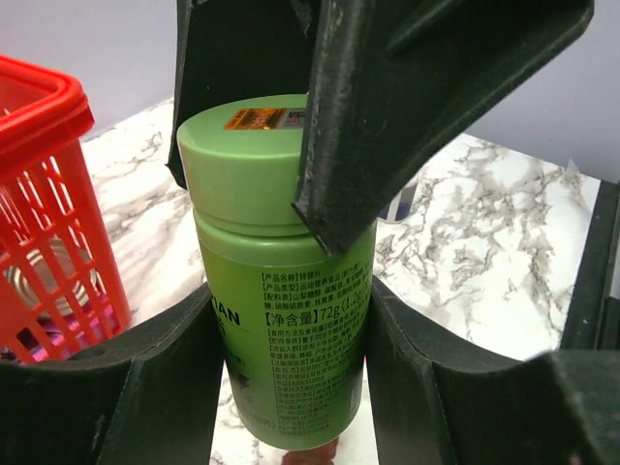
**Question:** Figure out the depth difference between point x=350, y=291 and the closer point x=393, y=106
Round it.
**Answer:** 3cm

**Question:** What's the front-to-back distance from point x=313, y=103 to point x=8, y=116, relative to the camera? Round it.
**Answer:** 12cm

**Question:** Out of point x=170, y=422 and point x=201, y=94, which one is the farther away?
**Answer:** point x=201, y=94

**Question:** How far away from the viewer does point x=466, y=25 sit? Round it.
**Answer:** 8cm

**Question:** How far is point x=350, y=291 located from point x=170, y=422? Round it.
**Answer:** 5cm

